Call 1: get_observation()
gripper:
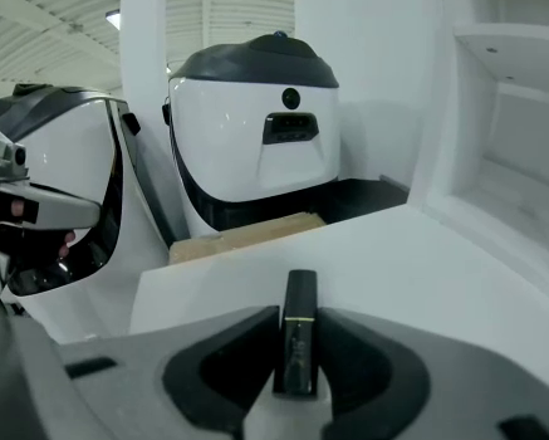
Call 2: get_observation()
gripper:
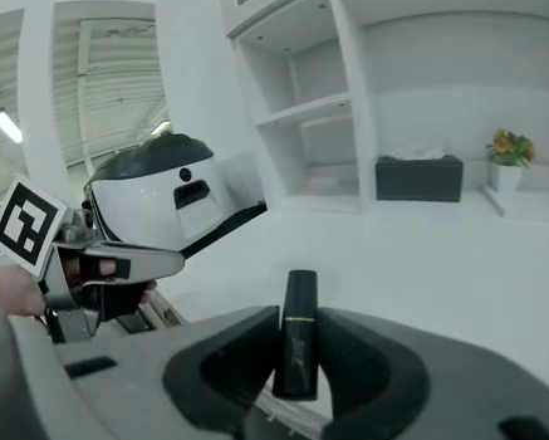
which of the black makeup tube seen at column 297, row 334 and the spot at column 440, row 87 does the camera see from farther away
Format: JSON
{"estimate": "spot at column 440, row 87"}
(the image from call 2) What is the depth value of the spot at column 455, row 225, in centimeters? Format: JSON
{"estimate_cm": 25.5}
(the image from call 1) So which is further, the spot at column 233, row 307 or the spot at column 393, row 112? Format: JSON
{"estimate": "spot at column 393, row 112"}
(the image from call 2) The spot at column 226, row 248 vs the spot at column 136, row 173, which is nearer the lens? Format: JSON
{"estimate": "spot at column 226, row 248"}
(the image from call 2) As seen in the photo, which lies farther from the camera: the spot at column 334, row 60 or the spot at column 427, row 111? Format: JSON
{"estimate": "spot at column 334, row 60"}
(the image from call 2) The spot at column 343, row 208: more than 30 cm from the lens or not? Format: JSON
{"estimate": true}
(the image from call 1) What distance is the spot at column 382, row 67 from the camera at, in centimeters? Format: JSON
{"estimate_cm": 43.8}
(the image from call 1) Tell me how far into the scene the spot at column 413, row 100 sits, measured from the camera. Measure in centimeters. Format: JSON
{"estimate_cm": 38.9}
